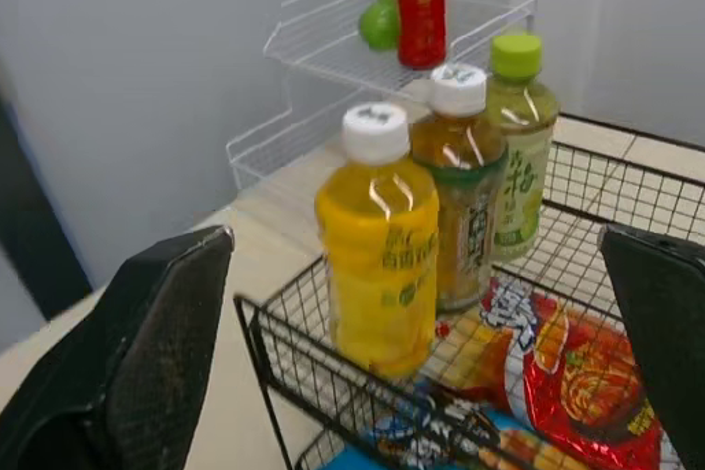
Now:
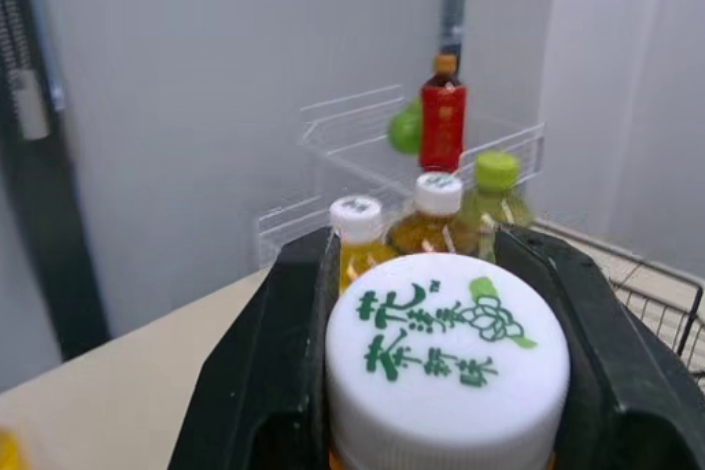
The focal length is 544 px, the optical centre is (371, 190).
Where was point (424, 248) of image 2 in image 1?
[448, 157]
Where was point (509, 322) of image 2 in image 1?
moved
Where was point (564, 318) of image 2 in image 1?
on the gripper
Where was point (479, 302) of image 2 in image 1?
moved
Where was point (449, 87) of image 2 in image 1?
out of view
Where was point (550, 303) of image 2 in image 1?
on the gripper
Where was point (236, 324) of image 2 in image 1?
on the gripper
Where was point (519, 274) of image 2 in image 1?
on the gripper
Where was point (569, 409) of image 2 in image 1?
on the gripper
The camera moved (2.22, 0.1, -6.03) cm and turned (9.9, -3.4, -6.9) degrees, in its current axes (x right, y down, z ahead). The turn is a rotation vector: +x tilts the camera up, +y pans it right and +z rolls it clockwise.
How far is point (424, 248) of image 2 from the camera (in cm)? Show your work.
Same point in image 1: (448, 157)
Lens distortion: small
With the camera's turn undone = (448, 157) rotated by (-9.9, 3.4, 6.9) degrees = (480, 263)
Parallax in x = 480 − 424 = 56 px
Pixels from centre = 480 − 371 = 109 px
Depth = (focal length × move right − pixels from centre × move ahead) / parallax = (544 × 2.22 − 109 × (-6.03)) / 56 = (1207.68 − (-657.27)) / 56 = 1864.95 / 56 = 33.3 cm
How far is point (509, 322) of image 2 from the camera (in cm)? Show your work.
Same point in image 1: it moved, so can't triangulate
Depth by eye ≈ 7.0 cm
